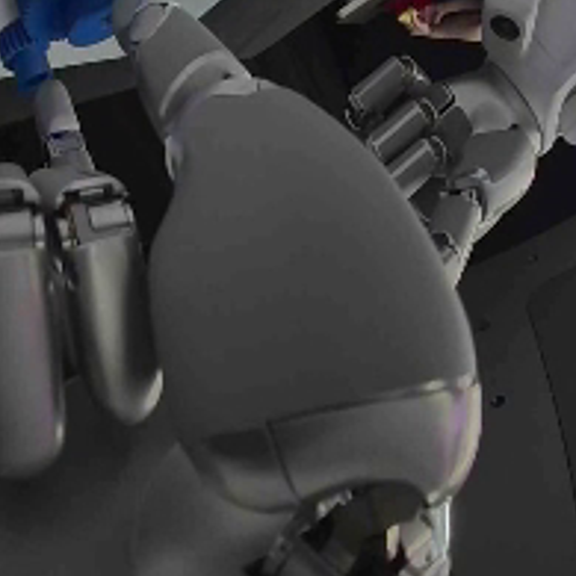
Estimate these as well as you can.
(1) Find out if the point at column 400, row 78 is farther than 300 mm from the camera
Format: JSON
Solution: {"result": false}
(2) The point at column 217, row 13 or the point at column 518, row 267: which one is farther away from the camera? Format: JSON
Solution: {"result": "point at column 518, row 267"}
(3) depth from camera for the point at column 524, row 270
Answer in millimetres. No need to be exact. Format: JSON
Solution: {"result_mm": 2787}
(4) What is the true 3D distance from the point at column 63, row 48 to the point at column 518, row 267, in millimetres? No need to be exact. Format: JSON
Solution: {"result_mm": 3258}
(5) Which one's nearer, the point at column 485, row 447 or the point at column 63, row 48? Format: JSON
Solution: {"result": "point at column 63, row 48"}
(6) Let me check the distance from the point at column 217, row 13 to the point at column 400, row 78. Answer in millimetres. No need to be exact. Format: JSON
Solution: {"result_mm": 157}
